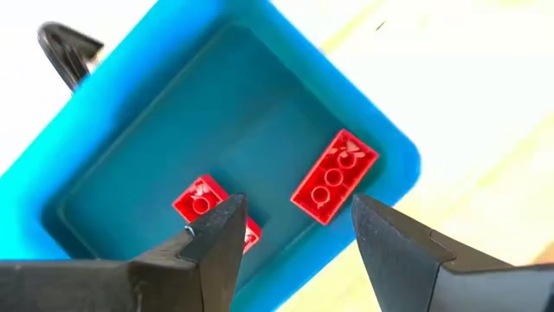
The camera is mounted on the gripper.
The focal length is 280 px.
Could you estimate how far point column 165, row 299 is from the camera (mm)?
That's 40 millimeters.

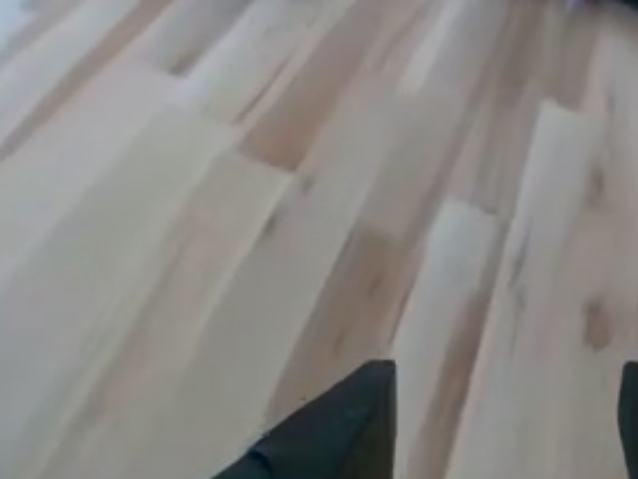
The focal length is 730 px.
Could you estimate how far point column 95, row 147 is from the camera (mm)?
That's 434 millimeters.

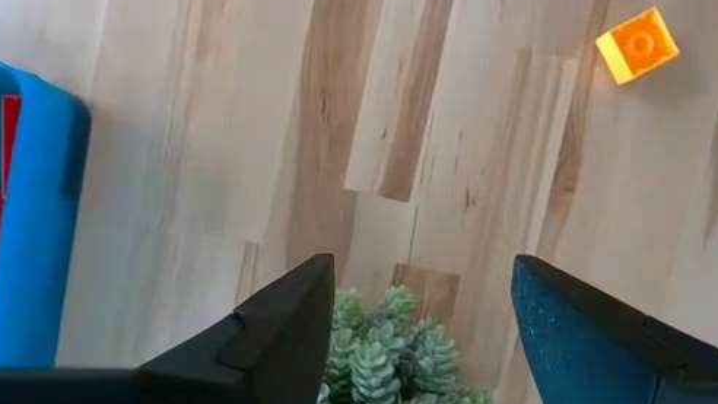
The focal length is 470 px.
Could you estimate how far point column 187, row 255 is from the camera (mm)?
That's 325 millimeters.

